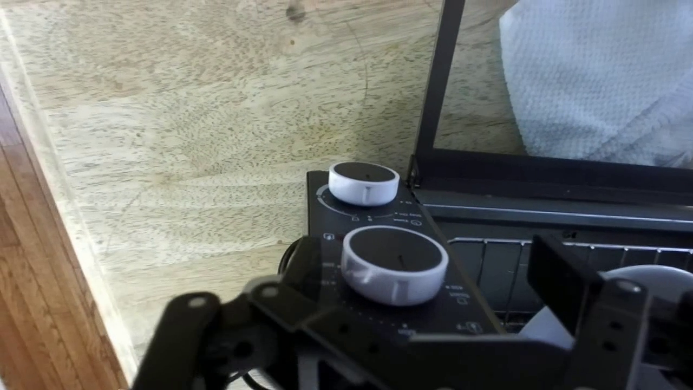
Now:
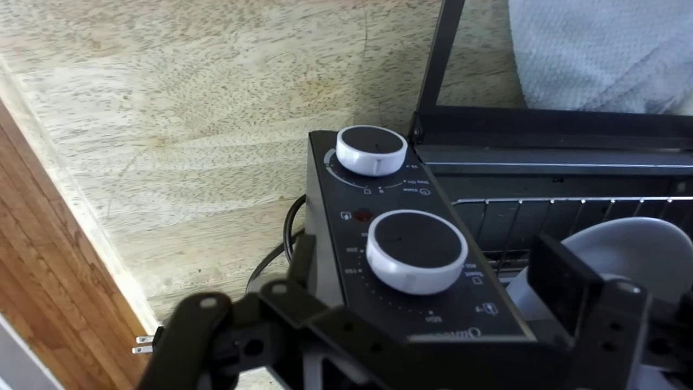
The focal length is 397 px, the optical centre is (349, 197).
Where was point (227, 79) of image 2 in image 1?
[234, 121]
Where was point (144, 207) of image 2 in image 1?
[142, 244]
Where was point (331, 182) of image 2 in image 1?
[319, 210]
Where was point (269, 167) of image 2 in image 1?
[269, 209]
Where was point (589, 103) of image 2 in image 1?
[593, 154]
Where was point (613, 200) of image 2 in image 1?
[626, 248]
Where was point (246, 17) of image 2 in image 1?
[255, 65]
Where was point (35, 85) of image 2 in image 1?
[59, 120]
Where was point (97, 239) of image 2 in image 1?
[93, 276]
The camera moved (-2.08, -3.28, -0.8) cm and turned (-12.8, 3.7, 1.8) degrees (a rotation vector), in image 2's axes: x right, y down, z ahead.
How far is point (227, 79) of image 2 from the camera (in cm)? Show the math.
Same point in image 1: (234, 121)
Lens distortion: small
With the camera's turn undone = (234, 121) rotated by (12.8, -3.7, -1.8) degrees = (192, 25)
Disparity in y = 25 - 79 = -54 px
Pixels from centre = 25 - 197 = -172 px
Depth = (focal length * move down - pixels from centre * move ahead) / disparity = (397 * (-3.28) - (-172) * (-0.8)) / (-54) = (-1302.16 - 137.6) / (-54) = -1439.76 / (-54) = 26.7 cm
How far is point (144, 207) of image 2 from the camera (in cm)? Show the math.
Same point in image 1: (142, 244)
Lens distortion: small
With the camera's turn undone = (142, 244) rotated by (12.8, -3.7, -1.8) degrees = (109, 162)
Disparity in y = 162 - 207 = -45 px
Pixels from centre = 162 - 197 = -35 px
Depth = (focal length * move down - pixels from centre * move ahead) / disparity = (397 * (-3.28) - (-35) * (-0.8)) / (-45) = (-1302.16 - 28) / (-45) = -1330.16 / (-45) = 29.6 cm
